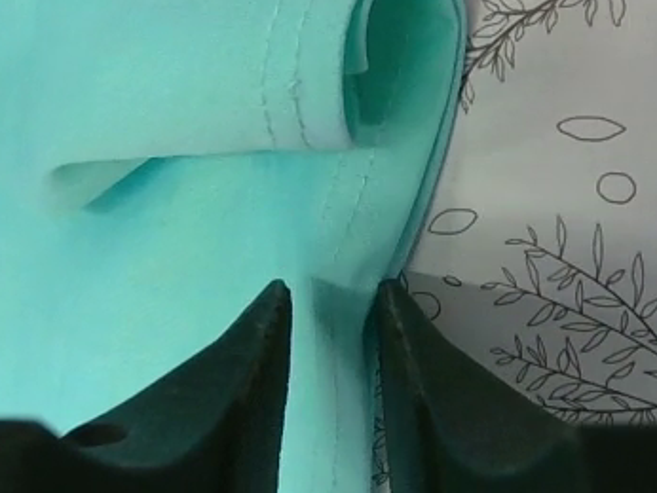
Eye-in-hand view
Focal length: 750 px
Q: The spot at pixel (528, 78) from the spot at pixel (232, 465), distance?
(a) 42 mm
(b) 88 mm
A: b
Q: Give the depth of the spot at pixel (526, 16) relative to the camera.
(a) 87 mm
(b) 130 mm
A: b
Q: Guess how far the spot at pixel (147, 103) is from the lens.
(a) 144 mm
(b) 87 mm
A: a
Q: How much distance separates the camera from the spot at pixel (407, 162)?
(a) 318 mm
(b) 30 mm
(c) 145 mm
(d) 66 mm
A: c
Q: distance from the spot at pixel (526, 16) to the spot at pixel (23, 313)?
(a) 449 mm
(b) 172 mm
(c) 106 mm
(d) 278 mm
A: b
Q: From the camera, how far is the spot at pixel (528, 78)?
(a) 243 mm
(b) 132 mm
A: b
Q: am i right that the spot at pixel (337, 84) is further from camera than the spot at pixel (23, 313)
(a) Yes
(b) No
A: b
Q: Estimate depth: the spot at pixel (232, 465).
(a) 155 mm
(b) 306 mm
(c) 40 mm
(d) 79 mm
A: d
